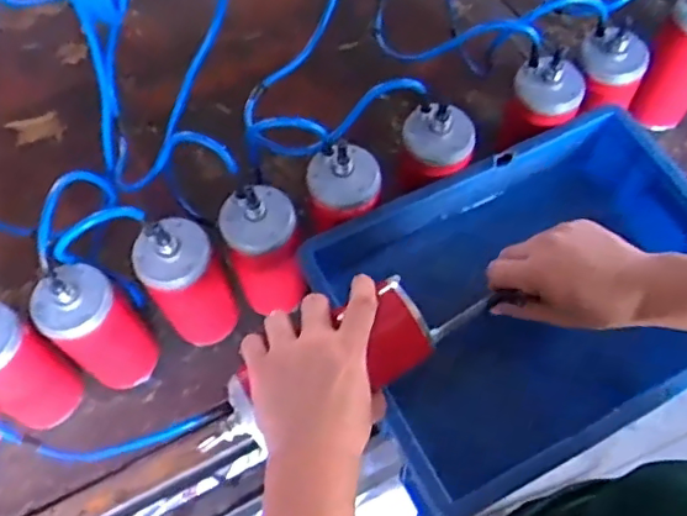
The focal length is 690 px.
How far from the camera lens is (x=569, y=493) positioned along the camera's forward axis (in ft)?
1.856

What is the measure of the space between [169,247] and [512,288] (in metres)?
0.319

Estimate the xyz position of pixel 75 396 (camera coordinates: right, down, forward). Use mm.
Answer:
(-297, 154, 766)

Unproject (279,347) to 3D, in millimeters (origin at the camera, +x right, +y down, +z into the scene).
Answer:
(-51, 72, 553)

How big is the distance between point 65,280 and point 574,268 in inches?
18.21

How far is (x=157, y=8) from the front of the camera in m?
1.056

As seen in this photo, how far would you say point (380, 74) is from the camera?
90.1 cm

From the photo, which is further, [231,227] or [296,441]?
[231,227]

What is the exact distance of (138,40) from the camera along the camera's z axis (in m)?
1.063

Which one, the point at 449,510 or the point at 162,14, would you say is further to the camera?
the point at 162,14

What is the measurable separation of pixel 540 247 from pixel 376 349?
0.542 feet

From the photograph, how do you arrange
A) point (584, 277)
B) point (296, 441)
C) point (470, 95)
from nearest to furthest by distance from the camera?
point (296, 441) < point (584, 277) < point (470, 95)

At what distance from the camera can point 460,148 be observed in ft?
2.360

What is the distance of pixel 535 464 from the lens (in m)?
0.603

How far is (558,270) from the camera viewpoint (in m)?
0.579

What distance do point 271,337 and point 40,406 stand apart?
1.079 feet

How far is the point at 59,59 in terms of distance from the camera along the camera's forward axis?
1.029 metres

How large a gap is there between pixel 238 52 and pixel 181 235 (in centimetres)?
42.0

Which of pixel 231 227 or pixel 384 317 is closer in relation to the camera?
pixel 384 317

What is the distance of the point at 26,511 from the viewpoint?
0.725 m

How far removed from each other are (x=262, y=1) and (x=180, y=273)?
0.523 metres

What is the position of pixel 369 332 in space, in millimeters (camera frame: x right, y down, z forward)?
(21, 60, 559)

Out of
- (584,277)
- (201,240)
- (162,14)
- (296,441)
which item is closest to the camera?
(296,441)
